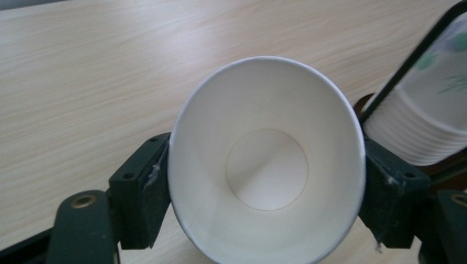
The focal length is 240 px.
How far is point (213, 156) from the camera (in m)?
0.109
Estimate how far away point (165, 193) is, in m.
0.084
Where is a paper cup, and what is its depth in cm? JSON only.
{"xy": [267, 165], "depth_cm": 12.0}
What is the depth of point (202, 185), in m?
0.097
